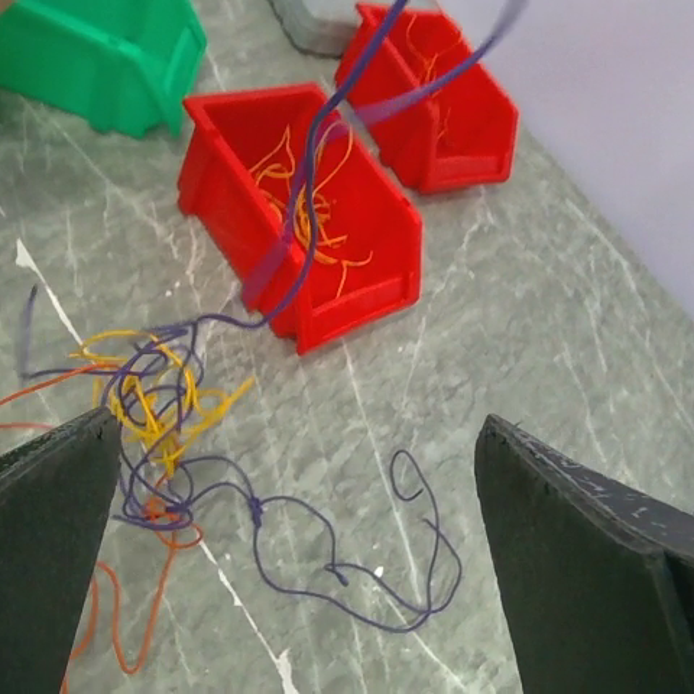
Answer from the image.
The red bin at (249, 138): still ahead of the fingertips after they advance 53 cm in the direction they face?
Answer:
No.
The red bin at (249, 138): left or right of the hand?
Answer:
Left.
